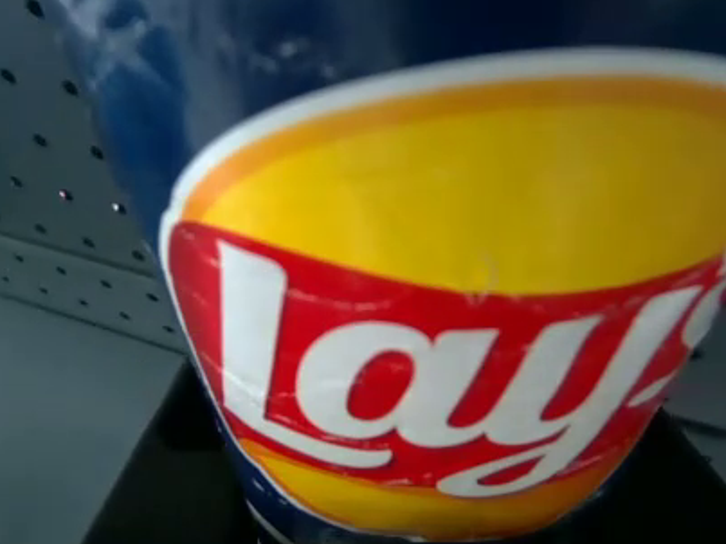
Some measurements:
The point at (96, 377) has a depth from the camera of 313 millimetres.
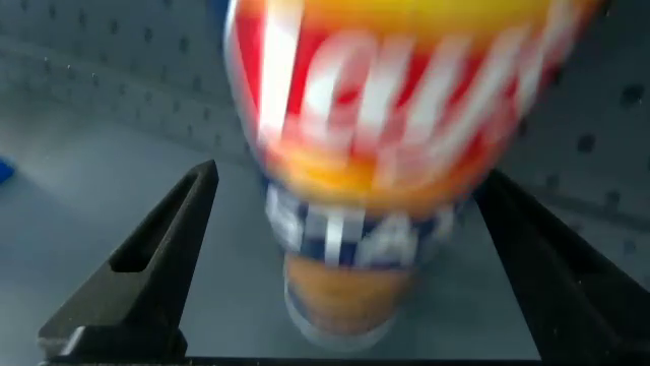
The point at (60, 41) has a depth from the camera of 229 millimetres.
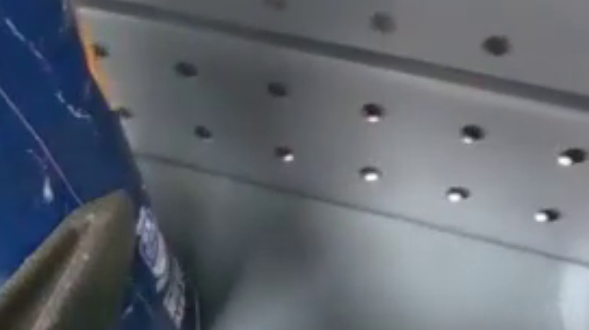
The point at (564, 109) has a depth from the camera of 165 millimetres.
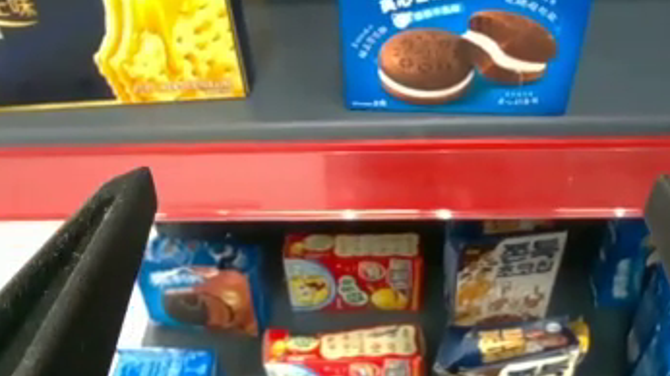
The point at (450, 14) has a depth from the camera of 284 millimetres.
